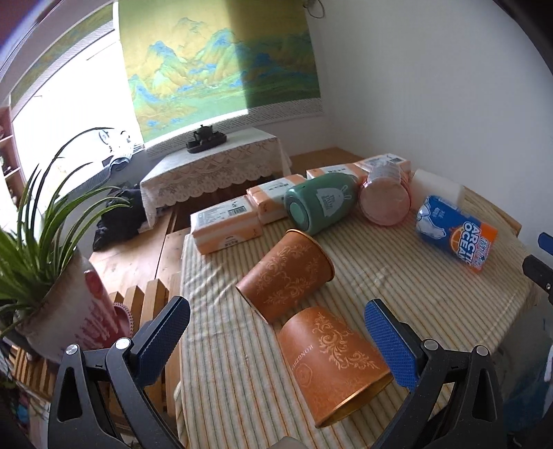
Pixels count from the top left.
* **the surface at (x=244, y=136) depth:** 110.0 cm
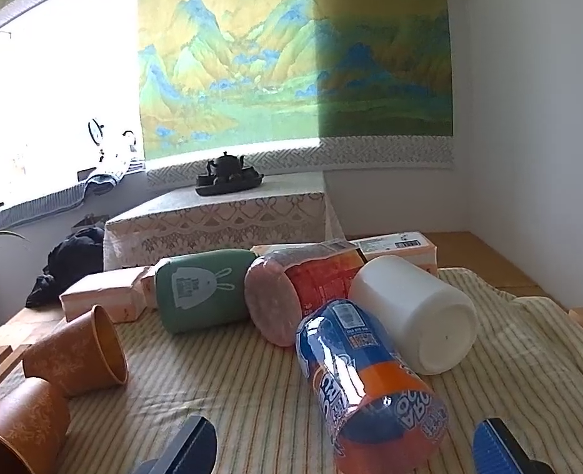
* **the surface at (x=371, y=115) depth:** 168.1 cm
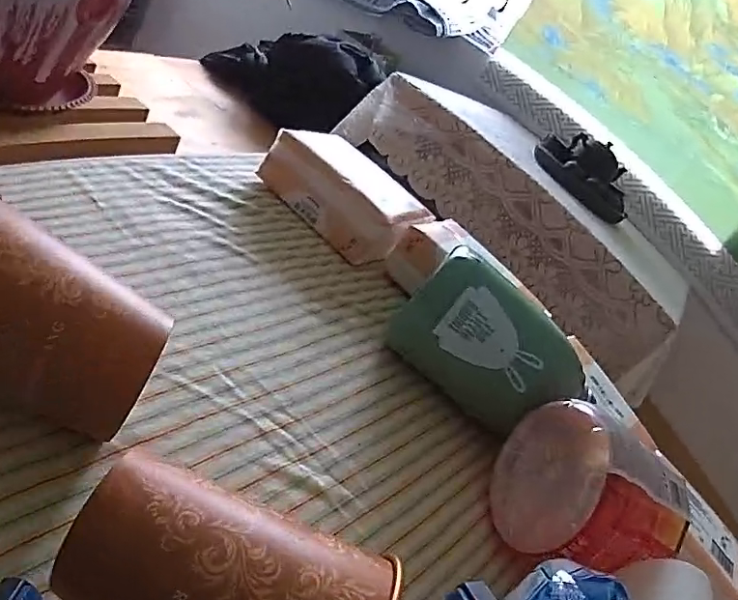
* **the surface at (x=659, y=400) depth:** 159.8 cm
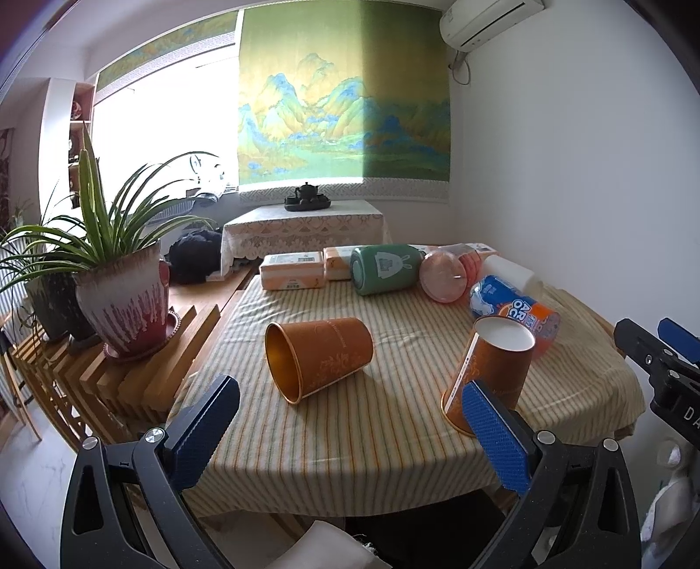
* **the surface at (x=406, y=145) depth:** 157.2 cm
